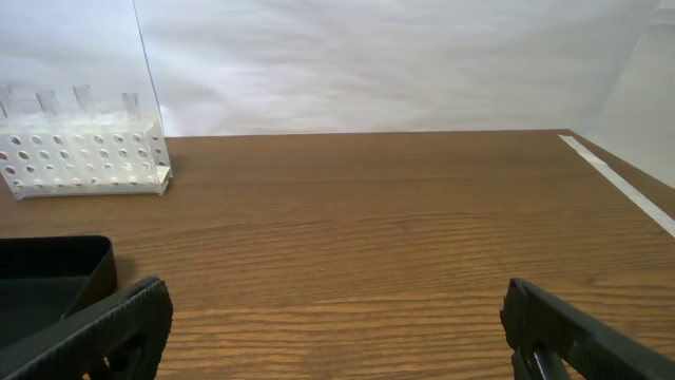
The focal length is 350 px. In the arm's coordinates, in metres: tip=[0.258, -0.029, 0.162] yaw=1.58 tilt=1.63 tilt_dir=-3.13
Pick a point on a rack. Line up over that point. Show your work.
Rack: pixel (85, 157)
Going straight down, the gripper lands: below the image
Error right in the image ≈ -0.322 m
Error up in the image ≈ 0.287 m
Image right, in the arm's axes = (cos(yaw), sin(yaw)) = (cos(1.58), sin(1.58)) = (-0.009, 1.000)
Image up, in the arm's axes = (-sin(yaw), cos(yaw)) = (-1.000, -0.009)
Move = error right · image right + error up · image up = -0.322 · (-0.009, 1.000) + 0.287 · (-1.000, -0.009) = (-0.284, -0.325) m
Goal = tip + move = (0.258, -0.029) + (-0.284, -0.325) = (-0.026, -0.354) m
Length of the move = √((-0.284)² + (-0.325)²) = 0.432 m
Lined up already (within 0.02 m)? 0.432 ≥ 0.02, so no
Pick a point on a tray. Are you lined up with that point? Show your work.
Tray: pixel (47, 273)
Going straight down, the gripper lands: below the image
Error right in the image ≈ -0.277 m
Error up in the image ≈ 0.147 m
Image right, in the arm's axes = (cos(yaw), sin(yaw)) = (cos(1.58), sin(1.58)) = (-0.009, 1.000)
Image up, in the arm's axes = (-sin(yaw), cos(yaw)) = (-1.000, -0.009)
Move = error right · image right + error up · image up = -0.277 · (-0.009, 1.000) + 0.147 · (-1.000, -0.009) = (-0.145, -0.278) m
Goal = tip + move = (0.258, -0.029) + (-0.145, -0.278) = (0.113, -0.307) m
Length of the move = √((-0.145)² + (-0.278)²) = 0.314 m
Lined up (within 0.02 m)? 0.314 ≥ 0.02, so no
